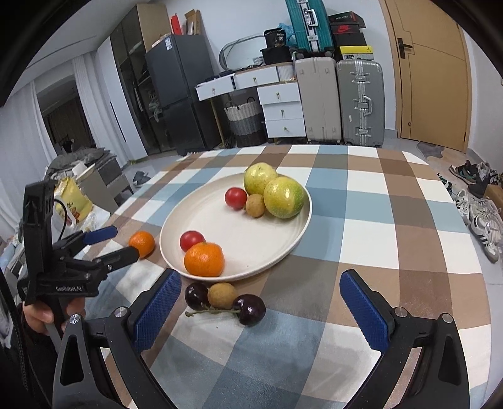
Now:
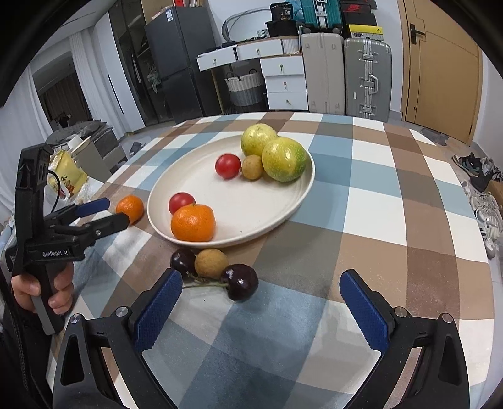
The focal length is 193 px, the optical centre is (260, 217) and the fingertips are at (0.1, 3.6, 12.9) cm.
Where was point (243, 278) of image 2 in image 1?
[252, 306]
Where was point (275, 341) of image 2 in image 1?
[281, 360]
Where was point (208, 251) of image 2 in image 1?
[219, 284]
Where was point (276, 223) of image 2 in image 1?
[279, 258]
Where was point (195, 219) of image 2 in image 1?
[206, 257]
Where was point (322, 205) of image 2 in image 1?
[320, 237]
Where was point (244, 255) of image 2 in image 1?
[251, 287]
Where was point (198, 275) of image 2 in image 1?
[211, 306]
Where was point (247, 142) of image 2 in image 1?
[249, 182]
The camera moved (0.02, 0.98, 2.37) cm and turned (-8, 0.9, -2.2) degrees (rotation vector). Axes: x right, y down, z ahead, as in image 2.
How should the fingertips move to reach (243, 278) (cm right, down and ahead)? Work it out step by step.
In image 1: (252, 306)
Lens distortion: small
Corrected for the turn = (252, 306) rotated by (8, -0.9, 2.2) degrees = (247, 275)
Shift in x = 247 - 243 = 4 px, too small to triangulate
Depth ≈ 14.2 cm
Right of the camera ≈ -1.3 cm
Down from the camera ≈ 4.7 cm
From the fingertips = (right, down, depth) - fingertips = (-1.3, 4.7, 14.2) - (0.1, 3.6, 12.9) = (-1.4, 1.1, 1.3) cm
Between the fingers? maybe
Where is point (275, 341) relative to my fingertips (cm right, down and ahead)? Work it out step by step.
In image 1: (281, 360)
Lens distortion: too large to triangulate
Depth ≈ 12.4 cm
Right of the camera ≈ 1.1 cm
Down from the camera ≈ 9.3 cm
From the fingertips = (right, down, depth) - fingertips = (1.1, 9.3, 12.4) - (0.1, 3.6, 12.9) = (1.0, 5.7, -0.5) cm
Between the fingers? no
